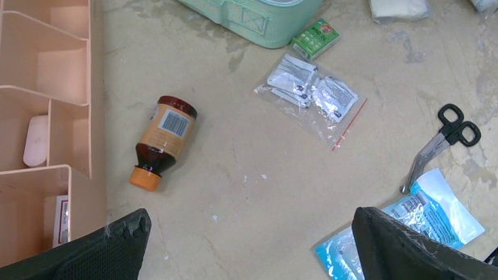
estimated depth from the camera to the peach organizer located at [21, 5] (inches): 13.9
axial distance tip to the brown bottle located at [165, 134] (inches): 6.8
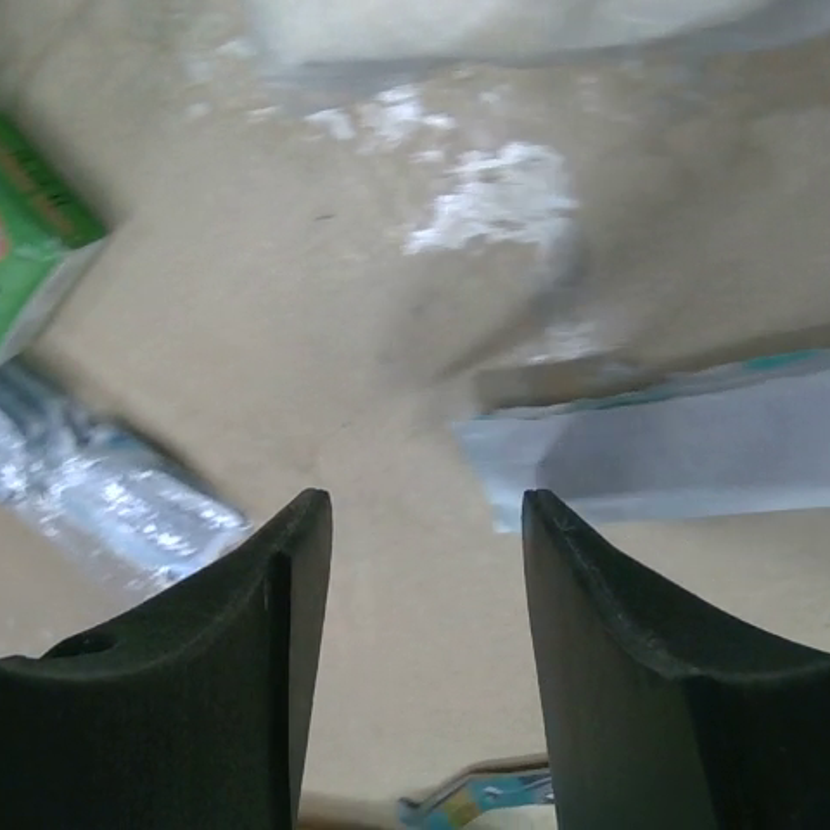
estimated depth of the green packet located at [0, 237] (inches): 6.2
